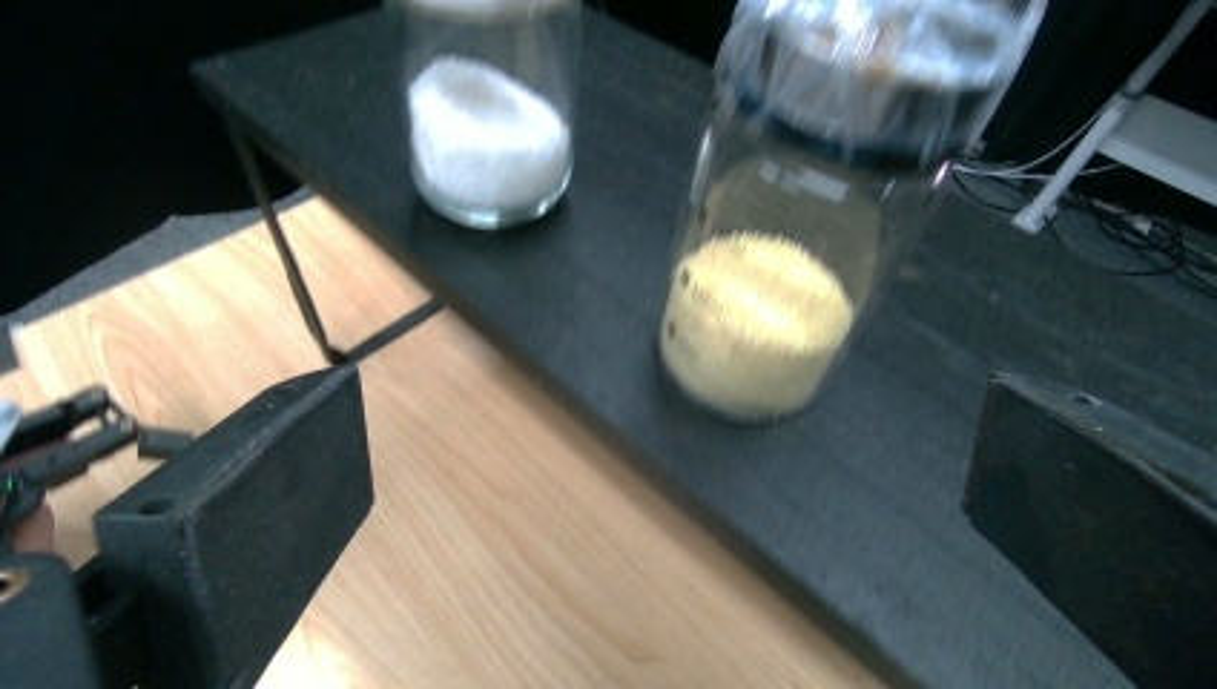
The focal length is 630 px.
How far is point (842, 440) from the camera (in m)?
0.187
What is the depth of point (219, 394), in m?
0.426
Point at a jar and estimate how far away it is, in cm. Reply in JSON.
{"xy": [859, 84], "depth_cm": 11.0}
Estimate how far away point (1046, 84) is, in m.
1.650
